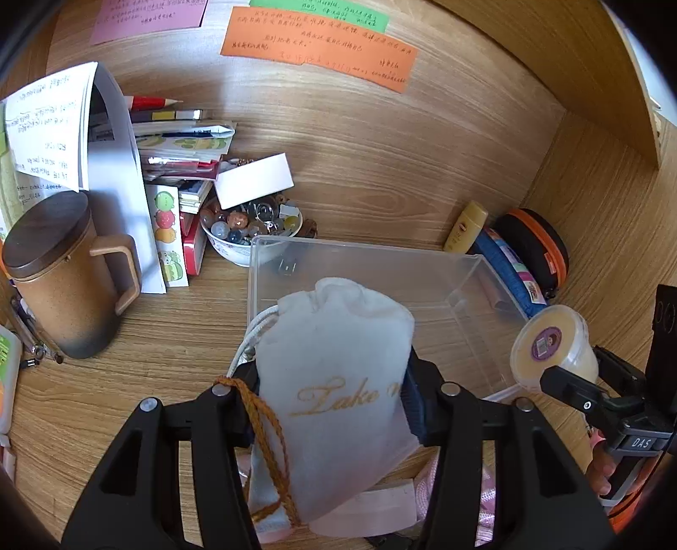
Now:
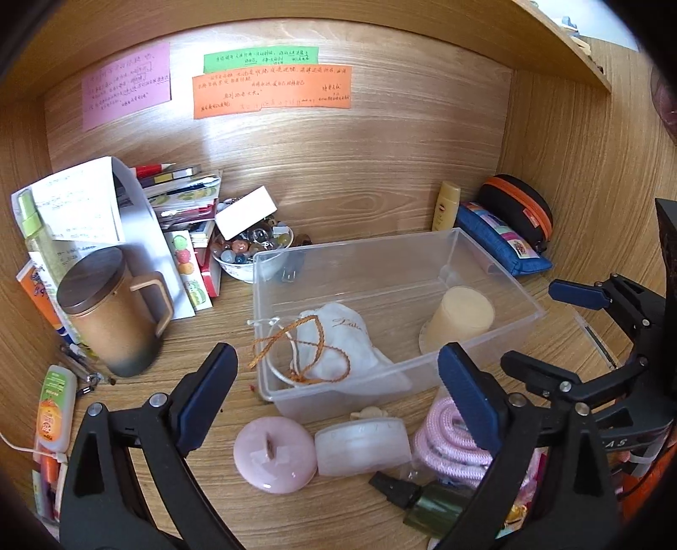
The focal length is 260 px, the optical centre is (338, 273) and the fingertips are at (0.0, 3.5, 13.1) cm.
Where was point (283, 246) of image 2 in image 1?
[289, 232]
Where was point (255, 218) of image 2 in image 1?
[264, 190]
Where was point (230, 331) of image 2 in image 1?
[205, 323]
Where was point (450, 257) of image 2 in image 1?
[463, 283]
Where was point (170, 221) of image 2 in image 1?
[158, 170]
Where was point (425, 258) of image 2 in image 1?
[438, 278]
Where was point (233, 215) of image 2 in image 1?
[238, 180]
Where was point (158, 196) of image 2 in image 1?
[150, 136]
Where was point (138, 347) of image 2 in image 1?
[90, 326]
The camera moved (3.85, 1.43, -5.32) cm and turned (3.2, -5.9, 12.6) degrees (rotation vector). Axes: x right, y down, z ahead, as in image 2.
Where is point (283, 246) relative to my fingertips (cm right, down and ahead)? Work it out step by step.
Same point in image 1: (289, 232)
Lens distortion: small
Corrected for the turn = (289, 232) rotated by (-3.2, 5.9, -12.6) degrees = (310, 256)
Shift in x = 310 - 283 = 27 px
Pixels from centre = 310 - 338 = -28 px
Depth = (focal length * move right - pixels from centre * move ahead) / shift = (260 * 3.85 - (-28) * (-5.32)) / 27 = (1001 - 148.96) / 27 = 852.04 / 27 = 31.6 cm
Right of the camera = (x - centre x) * depth / focal length = (283 - 338) * 31.6 / 260 = -6.7 cm
Down from the camera = (y - centre y) * depth / focal length = (246 - 273) * 31.6 / 260 = -3.3 cm
From the fingertips = (right, down, depth) - fingertips = (-6.7, -3.3, 31.6) - (0.0, 3.5, 13.1) = (-6.7, -6.8, 18.5) cm
Is that point where the fingertips would close? no
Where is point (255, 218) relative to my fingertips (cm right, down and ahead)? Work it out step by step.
Same point in image 1: (264, 190)
Lens distortion: small
Corrected for the turn = (264, 190) rotated by (-3.2, 5.9, -12.6) degrees = (279, 222)
Shift in x = 279 - 255 = 24 px
Pixels from centre = 279 - 338 = -59 px
Depth = (focal length * move right - pixels from centre * move ahead) / shift = (260 * 3.85 - (-59) * (-5.32)) / 24 = (1001 - 313.88) / 24 = 687.12 / 24 = 28.6 cm
Right of the camera ≈ -9.6 cm
Down from the camera ≈ -6.3 cm
From the fingertips = (right, down, depth) - fingertips = (-9.6, -6.3, 28.6) - (0.0, 3.5, 13.1) = (-9.6, -9.8, 15.5) cm
Is that point where the fingertips would close? no
